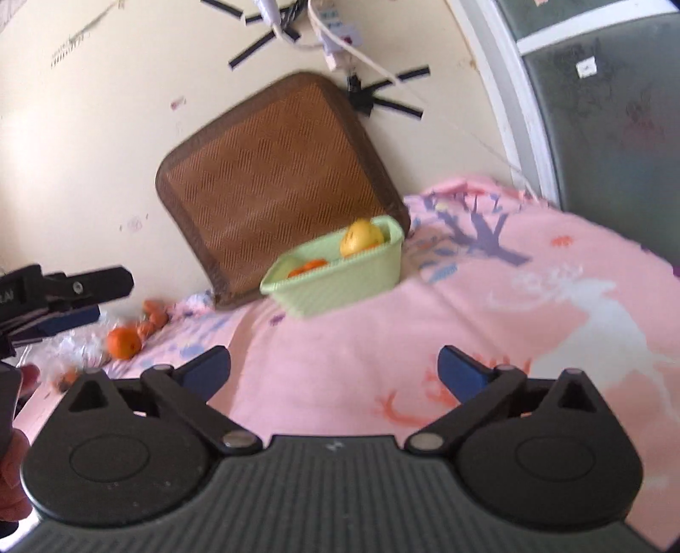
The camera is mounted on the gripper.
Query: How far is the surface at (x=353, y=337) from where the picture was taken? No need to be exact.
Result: 285 mm from the camera.
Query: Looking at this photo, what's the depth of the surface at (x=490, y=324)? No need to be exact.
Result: Its depth is about 222 mm.
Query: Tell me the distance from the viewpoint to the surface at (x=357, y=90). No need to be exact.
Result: Maybe 487 mm.
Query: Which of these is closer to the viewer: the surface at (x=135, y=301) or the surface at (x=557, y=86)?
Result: The surface at (x=557, y=86), it seems.
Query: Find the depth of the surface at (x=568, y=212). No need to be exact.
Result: It's 427 mm away.
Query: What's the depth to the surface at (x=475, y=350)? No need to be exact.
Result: The depth is 206 mm.
